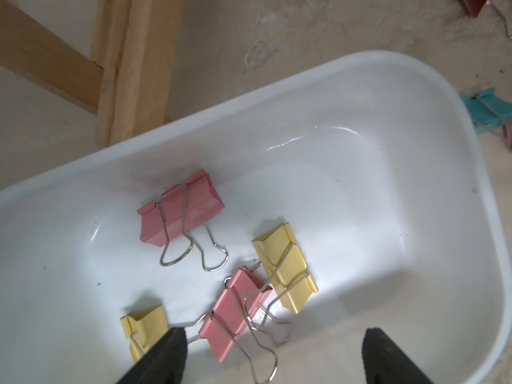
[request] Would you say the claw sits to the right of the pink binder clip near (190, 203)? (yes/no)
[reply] Yes.
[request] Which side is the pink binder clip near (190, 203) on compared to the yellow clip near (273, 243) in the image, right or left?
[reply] Left.
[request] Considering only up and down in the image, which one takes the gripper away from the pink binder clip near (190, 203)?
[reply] Down.
